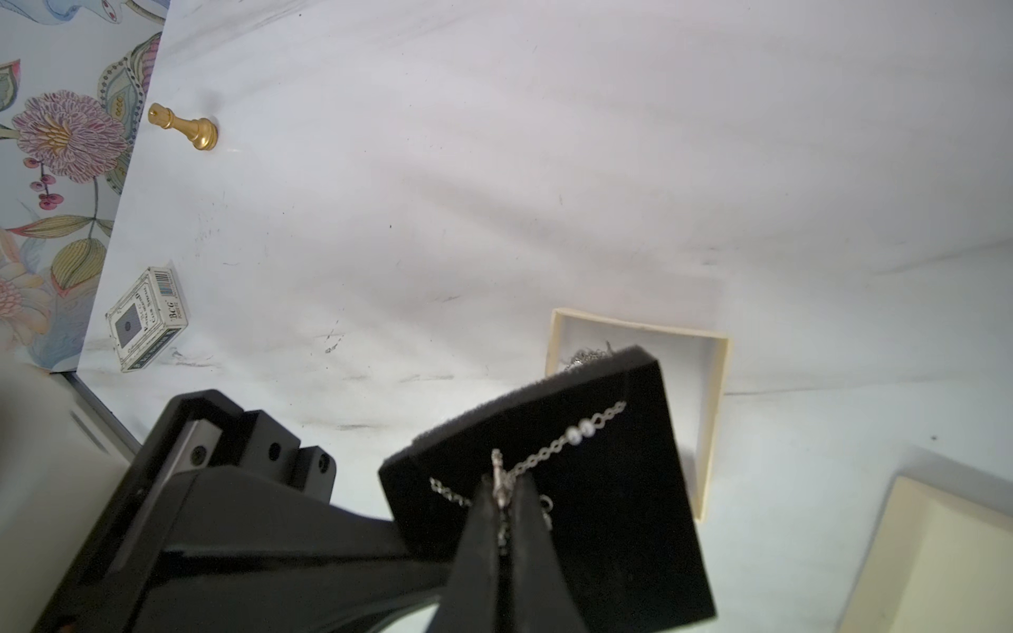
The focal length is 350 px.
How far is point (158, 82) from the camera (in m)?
0.394
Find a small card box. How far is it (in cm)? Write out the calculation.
Position in the image: (145, 318)
Edge pixels: (115, 349), (177, 286)
Apparent span = sqrt((177 - 115)^2 + (349 - 286)^2) = 88 px
Physical span ≈ 9.4 cm
Distance from the camera = focal length * physical span / apparent span = 350 * 9.4 / 88 = 37.4 cm
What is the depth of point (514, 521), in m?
0.077
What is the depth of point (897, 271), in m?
0.171
